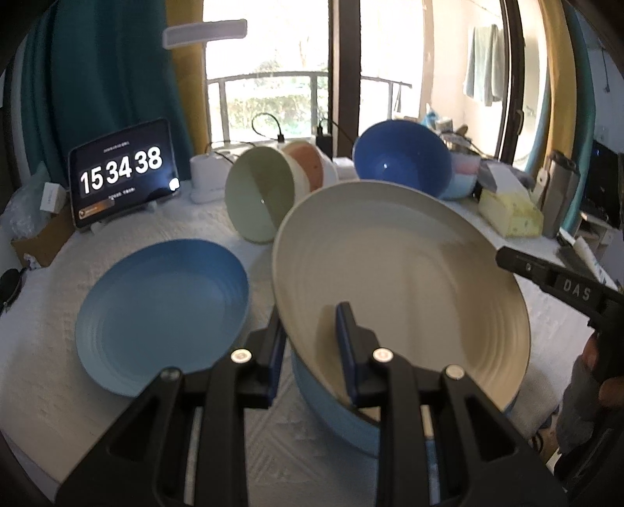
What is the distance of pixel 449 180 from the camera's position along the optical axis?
1.034ft

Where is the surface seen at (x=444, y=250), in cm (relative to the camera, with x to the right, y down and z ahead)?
(11.3, -0.1, 18.0)

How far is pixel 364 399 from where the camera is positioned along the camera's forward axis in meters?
0.064

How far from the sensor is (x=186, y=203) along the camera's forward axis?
39.2cm

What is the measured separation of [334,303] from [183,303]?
0.158 metres

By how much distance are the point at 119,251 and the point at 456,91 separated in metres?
2.777

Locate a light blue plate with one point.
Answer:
(331, 405)

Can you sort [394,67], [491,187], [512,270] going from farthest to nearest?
[394,67], [491,187], [512,270]

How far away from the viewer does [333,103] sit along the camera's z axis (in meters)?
0.552

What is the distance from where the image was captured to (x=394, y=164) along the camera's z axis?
39.6 cm

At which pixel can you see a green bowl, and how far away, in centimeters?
(259,193), 33.5 centimeters

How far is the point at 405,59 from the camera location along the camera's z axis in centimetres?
159.9

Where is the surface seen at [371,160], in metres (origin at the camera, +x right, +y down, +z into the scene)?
(0.104, -0.154, 0.376)

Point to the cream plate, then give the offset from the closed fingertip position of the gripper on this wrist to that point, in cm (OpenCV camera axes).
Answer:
(401, 280), offset (6.6, -1.4, 3.1)

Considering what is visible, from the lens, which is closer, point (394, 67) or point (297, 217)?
point (297, 217)

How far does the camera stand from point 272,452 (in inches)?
4.39

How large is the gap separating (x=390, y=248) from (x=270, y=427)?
6.13 inches

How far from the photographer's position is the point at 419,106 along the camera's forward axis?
1768 mm

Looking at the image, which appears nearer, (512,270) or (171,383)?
(171,383)

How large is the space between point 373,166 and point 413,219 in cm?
22.3
